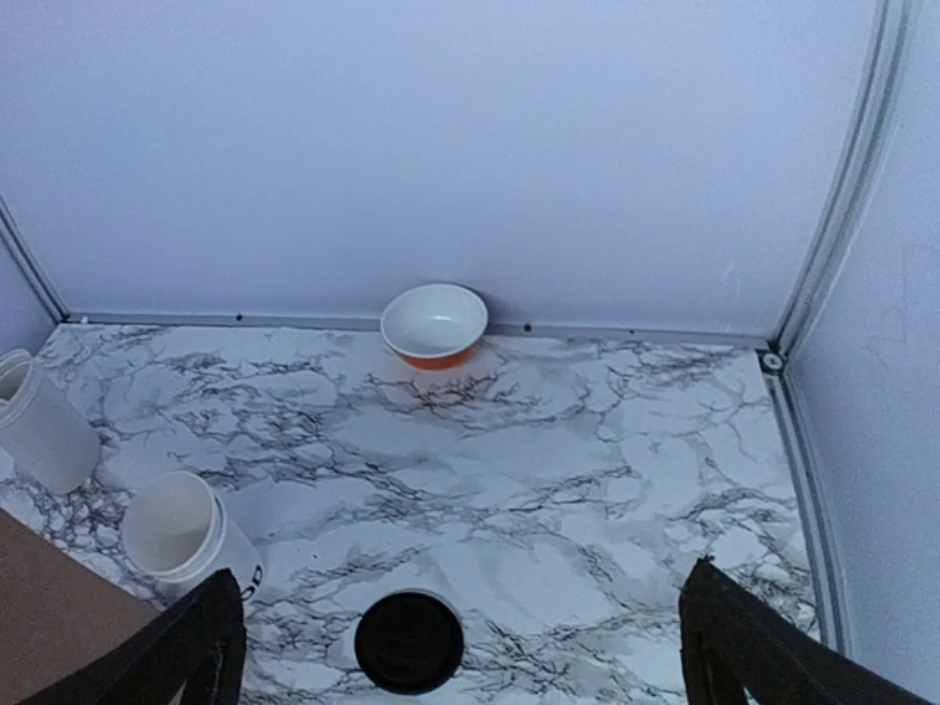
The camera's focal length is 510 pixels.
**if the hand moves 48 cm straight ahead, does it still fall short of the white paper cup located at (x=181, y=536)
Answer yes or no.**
No

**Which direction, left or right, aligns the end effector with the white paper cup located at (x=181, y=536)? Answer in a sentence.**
To grasp the white paper cup located at (x=181, y=536), the jaws have to slide left.

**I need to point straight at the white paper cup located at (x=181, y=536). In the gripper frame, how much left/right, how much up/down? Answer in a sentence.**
The in-plane displacement from the gripper axis to the white paper cup located at (x=181, y=536) amounts to 23.0 cm left and 21.1 cm down.

